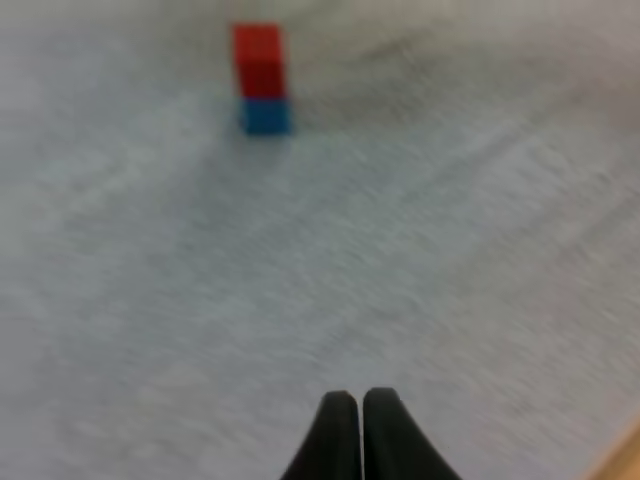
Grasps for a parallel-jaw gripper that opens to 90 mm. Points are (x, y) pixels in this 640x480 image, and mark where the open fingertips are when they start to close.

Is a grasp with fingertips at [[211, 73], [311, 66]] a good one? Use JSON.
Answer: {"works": true}

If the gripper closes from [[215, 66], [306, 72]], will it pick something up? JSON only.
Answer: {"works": true}

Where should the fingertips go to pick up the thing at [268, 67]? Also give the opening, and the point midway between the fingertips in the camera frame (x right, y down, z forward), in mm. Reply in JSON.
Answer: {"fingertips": [[224, 75], [298, 70]], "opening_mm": 60, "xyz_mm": [-58, -146, 502]}

